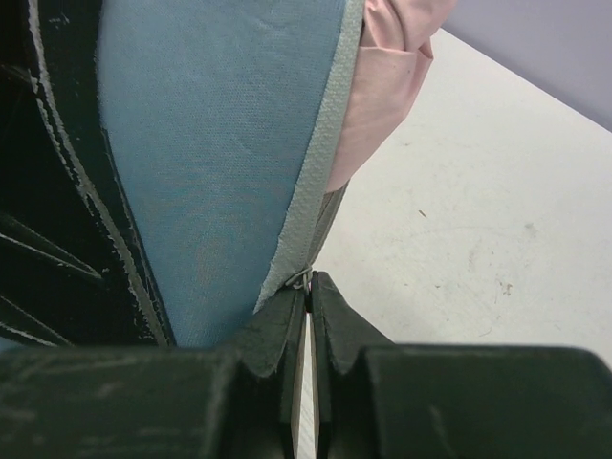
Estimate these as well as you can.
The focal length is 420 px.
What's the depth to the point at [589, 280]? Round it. About 17 in.
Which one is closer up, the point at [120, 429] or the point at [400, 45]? The point at [120, 429].
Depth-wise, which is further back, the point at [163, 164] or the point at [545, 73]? The point at [545, 73].
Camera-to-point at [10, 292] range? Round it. About 5 in.
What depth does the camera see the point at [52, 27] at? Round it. About 4 in.
